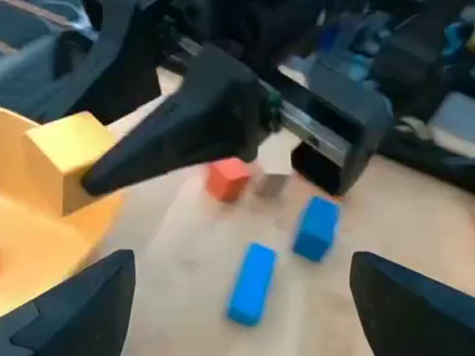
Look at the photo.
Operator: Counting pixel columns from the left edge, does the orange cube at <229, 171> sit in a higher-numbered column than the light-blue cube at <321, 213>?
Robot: no
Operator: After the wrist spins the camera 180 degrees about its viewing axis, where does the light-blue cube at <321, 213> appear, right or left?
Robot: left
